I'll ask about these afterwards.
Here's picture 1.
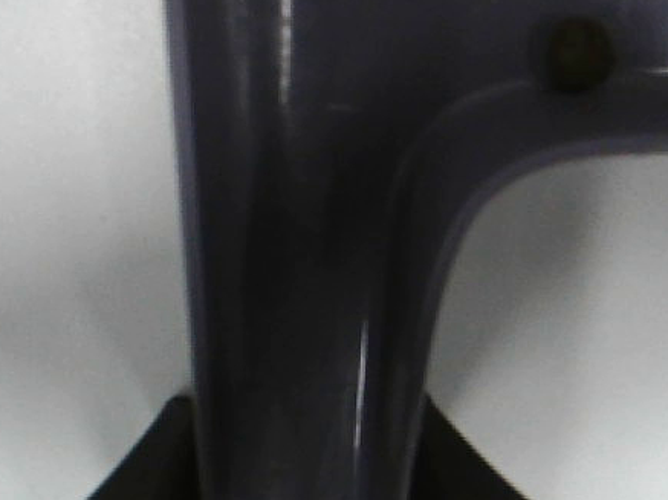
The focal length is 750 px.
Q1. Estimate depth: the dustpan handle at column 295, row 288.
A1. 12.3 cm

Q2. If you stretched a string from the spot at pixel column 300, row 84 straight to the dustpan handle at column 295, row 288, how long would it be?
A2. 3.3 cm

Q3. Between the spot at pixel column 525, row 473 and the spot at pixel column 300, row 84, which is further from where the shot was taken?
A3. the spot at pixel column 525, row 473

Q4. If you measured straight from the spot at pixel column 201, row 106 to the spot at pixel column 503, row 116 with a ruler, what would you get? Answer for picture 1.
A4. 4.5 cm

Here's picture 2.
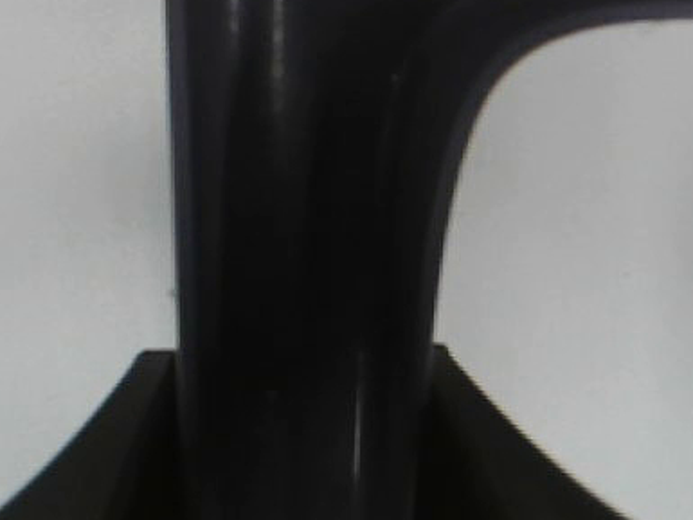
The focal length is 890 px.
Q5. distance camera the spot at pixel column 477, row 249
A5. 21.2 cm

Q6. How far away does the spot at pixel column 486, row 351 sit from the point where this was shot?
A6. 22.1 cm

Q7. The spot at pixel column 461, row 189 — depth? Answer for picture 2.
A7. 20.6 cm

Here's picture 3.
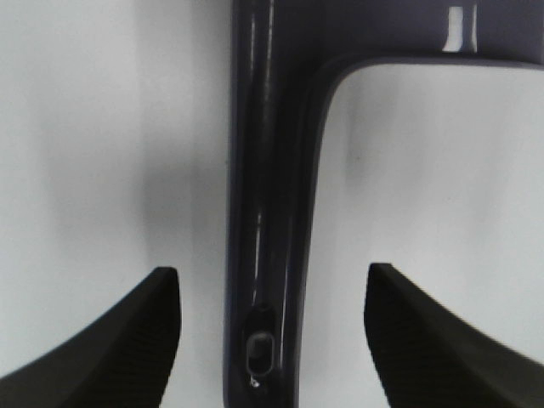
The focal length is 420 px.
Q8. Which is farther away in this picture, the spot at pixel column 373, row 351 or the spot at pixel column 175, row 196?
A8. the spot at pixel column 175, row 196

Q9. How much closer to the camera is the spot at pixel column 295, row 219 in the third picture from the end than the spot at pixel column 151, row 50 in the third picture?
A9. 2.3 cm

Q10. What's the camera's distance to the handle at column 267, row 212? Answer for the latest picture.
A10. 16.4 cm

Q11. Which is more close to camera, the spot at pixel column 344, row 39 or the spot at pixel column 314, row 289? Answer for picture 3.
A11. the spot at pixel column 344, row 39

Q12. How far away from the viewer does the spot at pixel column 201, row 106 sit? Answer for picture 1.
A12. 11.1 cm

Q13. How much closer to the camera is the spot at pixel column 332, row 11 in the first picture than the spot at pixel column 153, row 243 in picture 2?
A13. 9.4 cm

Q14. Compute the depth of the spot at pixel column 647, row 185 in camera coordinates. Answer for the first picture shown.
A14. 11.6 cm

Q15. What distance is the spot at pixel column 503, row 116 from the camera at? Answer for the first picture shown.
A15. 11.6 cm

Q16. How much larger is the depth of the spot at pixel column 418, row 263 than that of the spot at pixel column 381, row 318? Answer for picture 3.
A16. 7.6 cm

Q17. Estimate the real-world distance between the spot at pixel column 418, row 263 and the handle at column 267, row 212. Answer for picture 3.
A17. 7.2 cm

